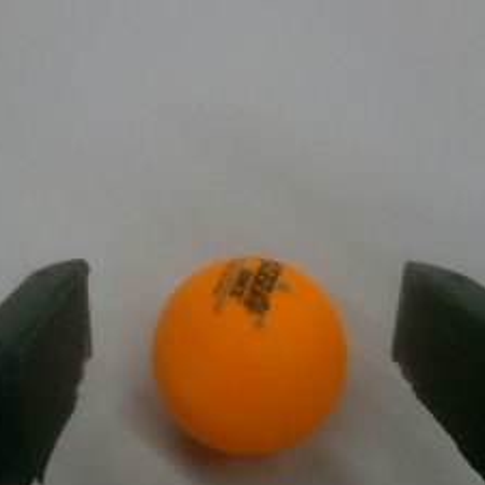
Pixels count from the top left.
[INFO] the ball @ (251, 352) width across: 38 mm
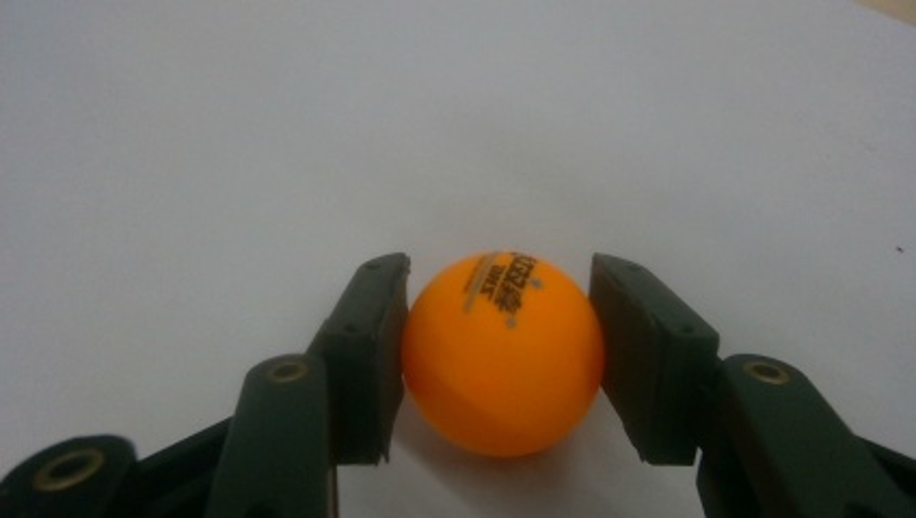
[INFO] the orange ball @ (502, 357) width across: 33 mm
